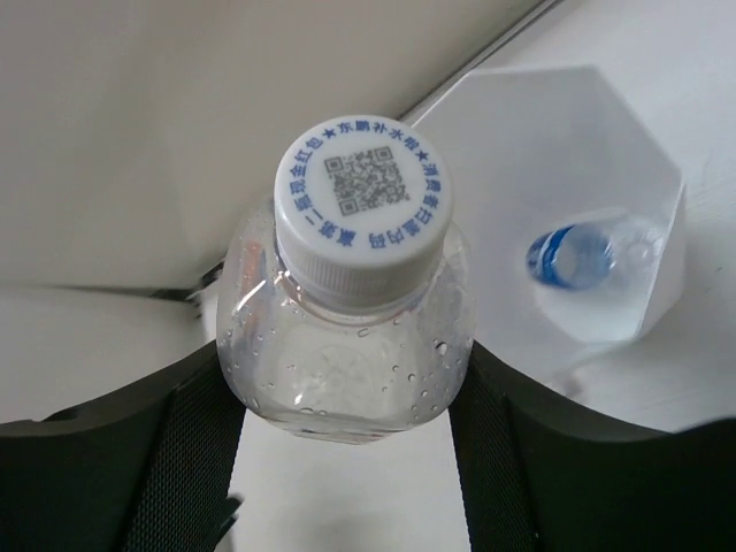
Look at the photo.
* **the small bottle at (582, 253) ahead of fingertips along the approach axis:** 219 millimeters
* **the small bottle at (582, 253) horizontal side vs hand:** Right
